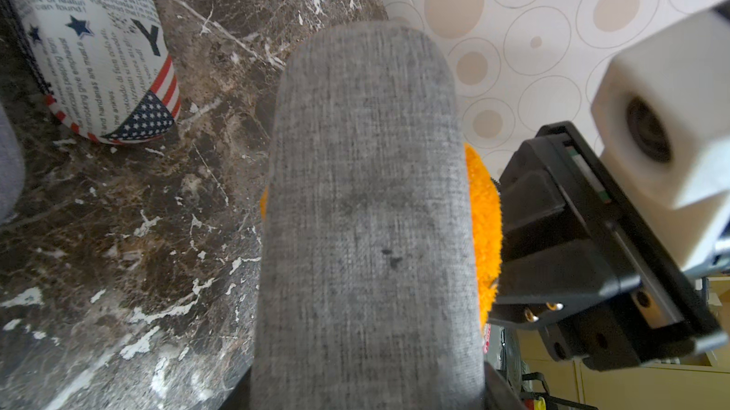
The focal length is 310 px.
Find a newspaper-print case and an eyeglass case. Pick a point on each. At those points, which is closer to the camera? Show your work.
Newspaper-print case: at (96, 35), depth: about 14.3 cm
Eyeglass case: at (366, 237), depth: about 8.0 cm
Compare the depths: 8.0 < 14.3
Answer: eyeglass case
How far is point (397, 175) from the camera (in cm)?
8.4
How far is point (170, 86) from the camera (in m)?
0.18
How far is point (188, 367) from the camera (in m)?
0.19
